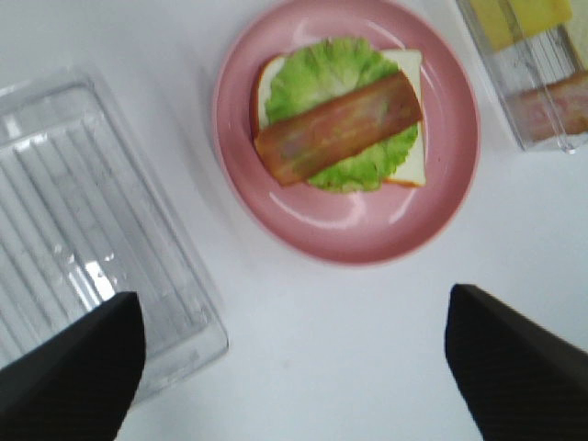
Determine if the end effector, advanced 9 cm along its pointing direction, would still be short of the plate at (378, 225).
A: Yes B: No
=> A: Yes
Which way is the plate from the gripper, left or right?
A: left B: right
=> B: right
